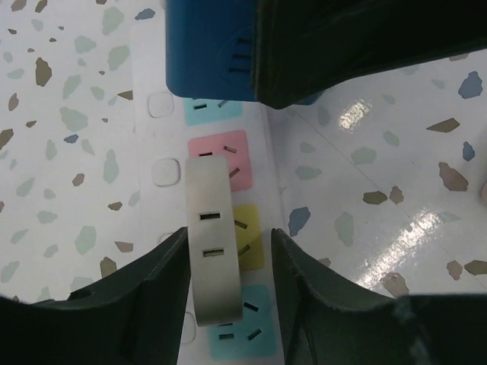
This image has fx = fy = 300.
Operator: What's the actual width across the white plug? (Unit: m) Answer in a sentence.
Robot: Width-wise, the white plug comes in at 0.017 m.
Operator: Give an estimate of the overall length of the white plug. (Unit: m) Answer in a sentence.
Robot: From one end to the other, the white plug is roughly 0.064 m.
